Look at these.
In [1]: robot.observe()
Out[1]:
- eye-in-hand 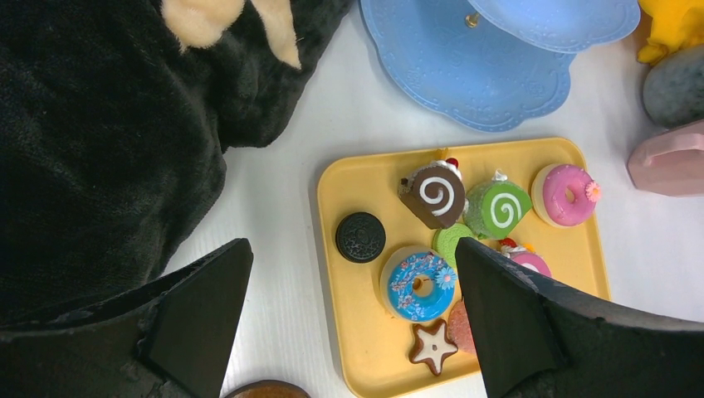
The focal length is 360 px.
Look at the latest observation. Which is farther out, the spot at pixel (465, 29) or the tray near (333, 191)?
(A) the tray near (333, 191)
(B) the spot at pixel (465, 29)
B
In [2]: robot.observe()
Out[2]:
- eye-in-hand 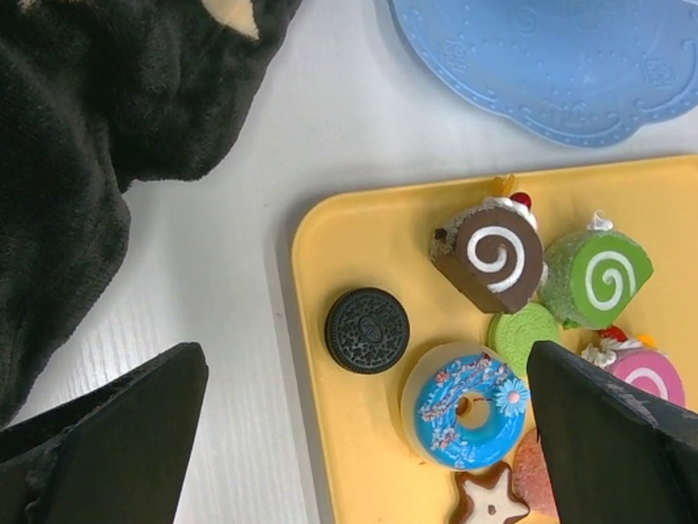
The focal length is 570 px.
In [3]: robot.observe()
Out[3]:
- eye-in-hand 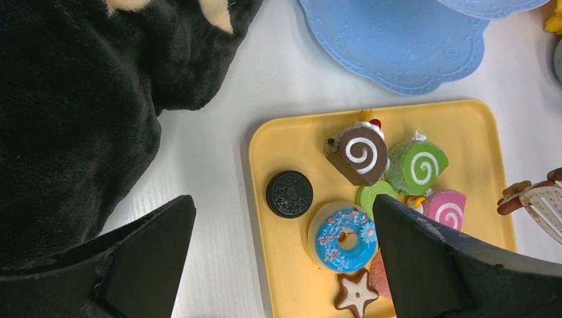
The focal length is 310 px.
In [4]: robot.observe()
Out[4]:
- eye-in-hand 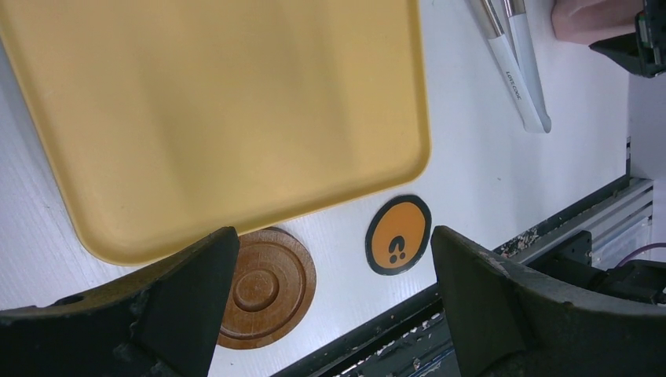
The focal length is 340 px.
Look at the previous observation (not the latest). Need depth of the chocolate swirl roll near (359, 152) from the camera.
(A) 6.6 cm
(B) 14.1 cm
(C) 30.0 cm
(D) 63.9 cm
C
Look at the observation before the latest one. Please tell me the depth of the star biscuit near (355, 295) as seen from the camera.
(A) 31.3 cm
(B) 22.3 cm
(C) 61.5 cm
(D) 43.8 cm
A
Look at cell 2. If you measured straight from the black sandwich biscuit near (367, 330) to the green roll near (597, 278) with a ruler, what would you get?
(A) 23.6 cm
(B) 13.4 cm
B
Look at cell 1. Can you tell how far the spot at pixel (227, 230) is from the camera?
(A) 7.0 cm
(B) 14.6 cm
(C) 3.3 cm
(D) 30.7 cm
D
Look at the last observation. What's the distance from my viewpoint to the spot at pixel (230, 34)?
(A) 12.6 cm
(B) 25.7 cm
B
